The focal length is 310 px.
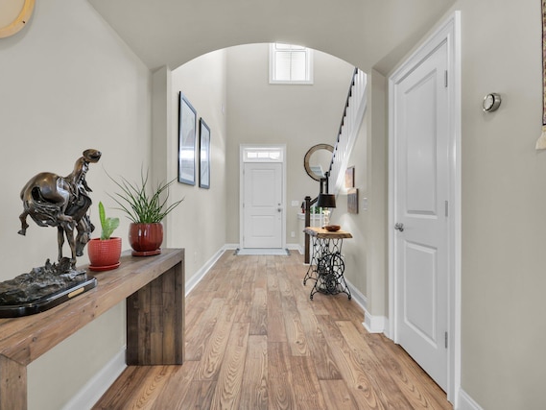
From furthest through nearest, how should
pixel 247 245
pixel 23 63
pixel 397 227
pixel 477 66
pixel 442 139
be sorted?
pixel 247 245 → pixel 397 227 → pixel 442 139 → pixel 477 66 → pixel 23 63

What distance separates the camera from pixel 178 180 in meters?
3.06

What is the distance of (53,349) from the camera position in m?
1.33

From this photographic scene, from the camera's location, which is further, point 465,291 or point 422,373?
point 422,373

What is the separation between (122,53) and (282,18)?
3.47 ft

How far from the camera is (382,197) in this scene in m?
2.50

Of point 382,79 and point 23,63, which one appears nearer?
point 23,63

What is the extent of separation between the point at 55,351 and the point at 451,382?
76.8 inches

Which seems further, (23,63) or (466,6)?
(466,6)

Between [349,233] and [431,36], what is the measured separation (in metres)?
1.99

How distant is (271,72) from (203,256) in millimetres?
4570

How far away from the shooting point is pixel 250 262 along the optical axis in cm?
531

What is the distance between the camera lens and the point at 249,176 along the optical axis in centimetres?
677

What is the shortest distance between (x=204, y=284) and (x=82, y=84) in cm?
286

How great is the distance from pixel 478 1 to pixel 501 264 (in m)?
1.23

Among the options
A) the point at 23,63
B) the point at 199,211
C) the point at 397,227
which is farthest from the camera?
the point at 199,211

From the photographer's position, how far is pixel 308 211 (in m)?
5.36

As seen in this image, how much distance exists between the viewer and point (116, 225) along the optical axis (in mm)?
1350

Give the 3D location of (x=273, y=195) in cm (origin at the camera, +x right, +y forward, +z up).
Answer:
(0, 678, 21)

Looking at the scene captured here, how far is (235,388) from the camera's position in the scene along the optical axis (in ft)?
5.71

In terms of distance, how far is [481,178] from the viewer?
1457mm

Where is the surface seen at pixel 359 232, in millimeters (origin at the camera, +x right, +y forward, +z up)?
(880, 3130, -284)

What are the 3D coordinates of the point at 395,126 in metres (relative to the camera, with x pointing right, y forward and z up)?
(0.94, 2.36, 0.60)
